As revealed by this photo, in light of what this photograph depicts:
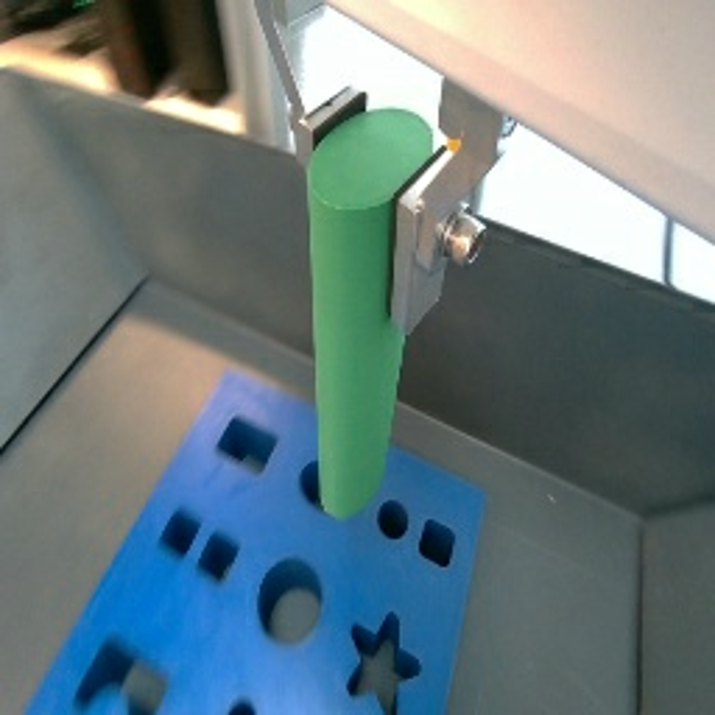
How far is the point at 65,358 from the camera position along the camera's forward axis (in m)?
0.44

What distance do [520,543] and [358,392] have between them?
266 millimetres

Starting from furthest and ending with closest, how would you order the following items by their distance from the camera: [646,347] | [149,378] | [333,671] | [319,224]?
[149,378]
[646,347]
[333,671]
[319,224]

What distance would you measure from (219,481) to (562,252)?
28.2 centimetres

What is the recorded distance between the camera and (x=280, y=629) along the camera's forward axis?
0.32 metres

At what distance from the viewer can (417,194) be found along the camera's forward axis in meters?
0.11

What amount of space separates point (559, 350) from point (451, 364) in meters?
0.09

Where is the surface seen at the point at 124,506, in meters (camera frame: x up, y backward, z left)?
(-0.095, -0.367, 0.191)

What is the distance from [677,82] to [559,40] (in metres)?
0.02

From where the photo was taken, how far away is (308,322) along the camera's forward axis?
1.416ft

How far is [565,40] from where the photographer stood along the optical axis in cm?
6.8

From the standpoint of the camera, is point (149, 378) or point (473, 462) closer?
point (473, 462)

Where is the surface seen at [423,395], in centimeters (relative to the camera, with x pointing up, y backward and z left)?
(-2.7, -41.0, -6.9)

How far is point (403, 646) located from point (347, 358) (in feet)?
0.62

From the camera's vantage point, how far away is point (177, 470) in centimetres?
32.9

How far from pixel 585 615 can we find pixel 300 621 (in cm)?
21.5

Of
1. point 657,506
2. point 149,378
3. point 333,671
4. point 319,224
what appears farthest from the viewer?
point 149,378

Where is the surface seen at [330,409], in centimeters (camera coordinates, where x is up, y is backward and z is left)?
(-1.5, -16.3, 0.7)

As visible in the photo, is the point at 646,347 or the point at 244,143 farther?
the point at 244,143

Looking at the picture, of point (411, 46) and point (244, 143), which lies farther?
point (244, 143)

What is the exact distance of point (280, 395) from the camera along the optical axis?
365 mm

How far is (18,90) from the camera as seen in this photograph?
434mm

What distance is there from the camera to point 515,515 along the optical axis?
36.7 cm
